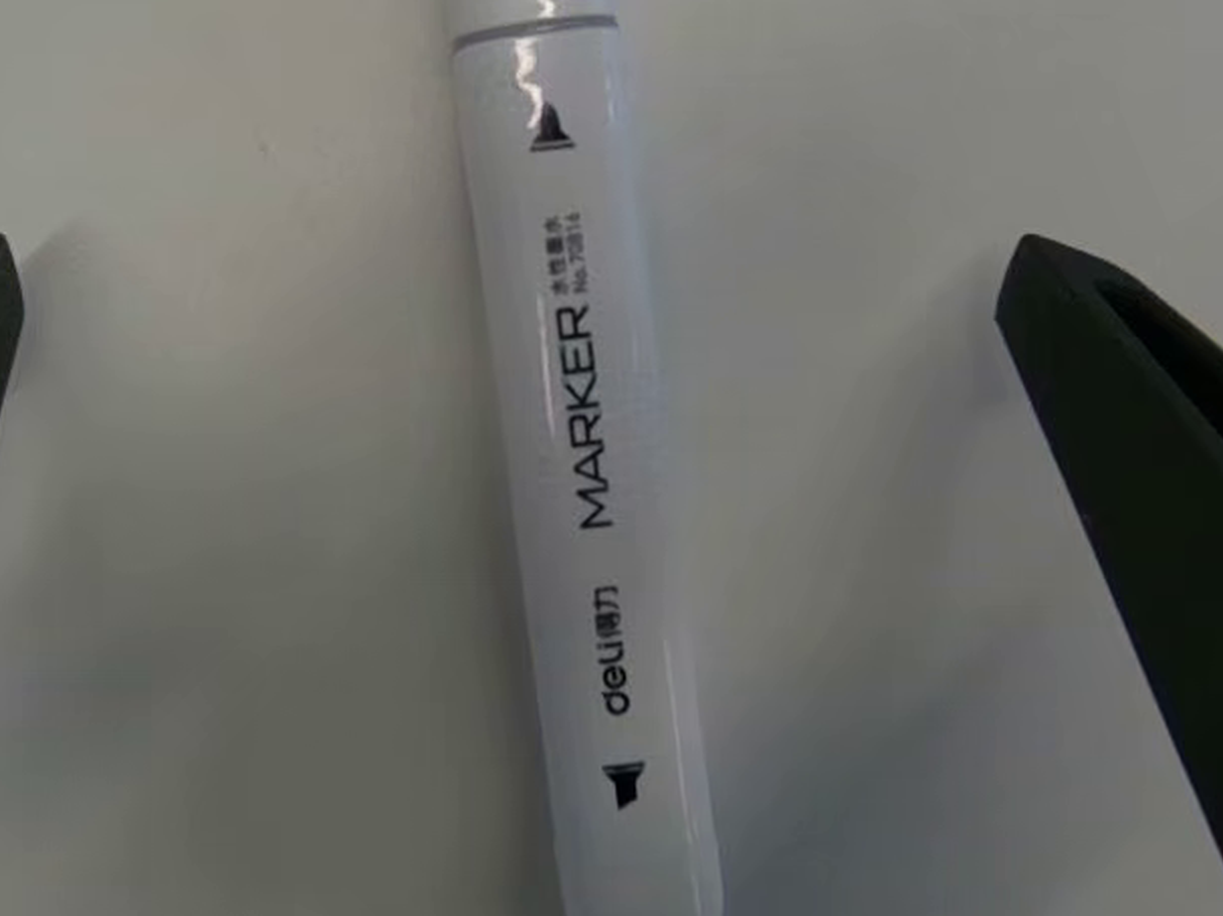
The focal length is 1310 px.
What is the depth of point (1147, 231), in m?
0.131
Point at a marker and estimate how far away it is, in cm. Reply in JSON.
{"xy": [531, 15], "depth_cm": 12.0}
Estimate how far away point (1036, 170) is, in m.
0.131
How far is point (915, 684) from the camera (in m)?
0.133
